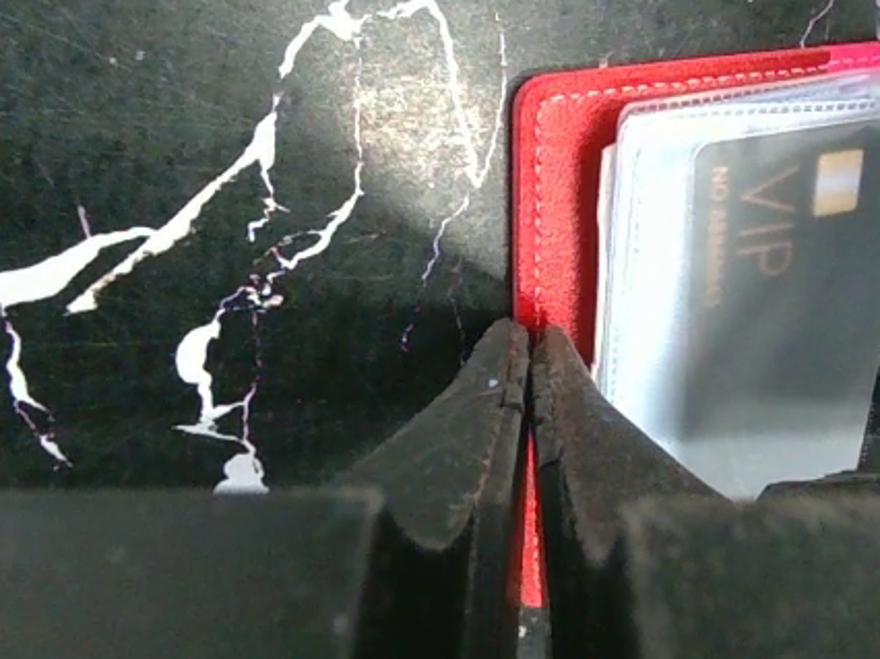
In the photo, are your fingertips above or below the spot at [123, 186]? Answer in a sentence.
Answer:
The fingertips appear below the spot at [123, 186] in the photo.
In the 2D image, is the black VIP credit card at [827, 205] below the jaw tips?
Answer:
No.
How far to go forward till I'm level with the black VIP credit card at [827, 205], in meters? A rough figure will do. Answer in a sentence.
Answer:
The along-axis distance from the fingertips to the black VIP credit card at [827, 205] works out to 0.02 meters.
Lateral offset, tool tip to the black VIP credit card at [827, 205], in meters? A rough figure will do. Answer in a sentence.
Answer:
In the left-right direction, the black VIP credit card at [827, 205] is displaced from the claw by 0.05 meters right.
